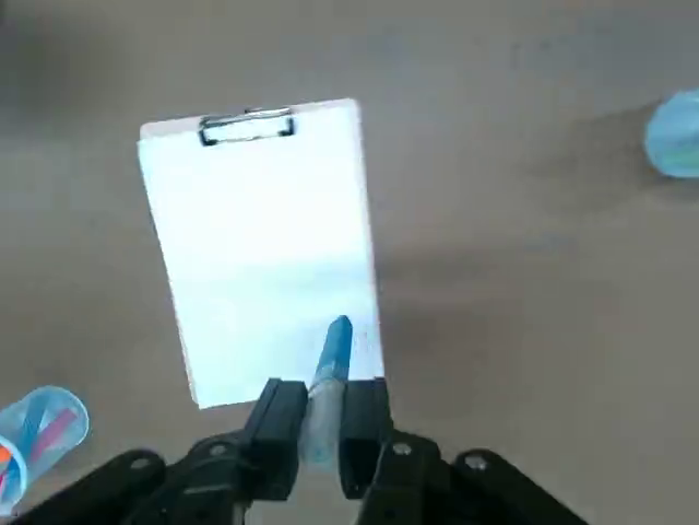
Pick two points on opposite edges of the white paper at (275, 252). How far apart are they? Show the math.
Actual size: about 22.1 cm
Edges: (166, 266), (372, 241)
Size in the image = sqrt((372 - 166)^2 + (266 - 241)^2) = 208 px
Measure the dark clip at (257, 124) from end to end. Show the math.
Actual size: about 9.7 cm
Edges: (198, 132), (294, 120)
Size in the image = sqrt((294 - 198)^2 + (132 - 120)^2) = 97 px
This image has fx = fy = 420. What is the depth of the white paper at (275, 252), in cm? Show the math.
Depth = focal length * actual size / size in the image = 420 * 22.1 / 208 = 44.6 cm
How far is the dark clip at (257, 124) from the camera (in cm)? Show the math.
Depth = focal length * actual size / size in the image = 420 * 9.7 / 97 = 42.0 cm
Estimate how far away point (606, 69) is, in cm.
39.9
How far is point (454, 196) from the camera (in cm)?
42.7
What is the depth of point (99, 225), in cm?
44.5
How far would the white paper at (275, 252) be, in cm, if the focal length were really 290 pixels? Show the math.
Depth = focal length * actual size / size in the image = 290 * 22.1 / 208 = 30.8 cm
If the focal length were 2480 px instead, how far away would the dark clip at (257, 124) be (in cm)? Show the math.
Depth = focal length * actual size / size in the image = 2480 * 9.7 / 97 = 248.0 cm
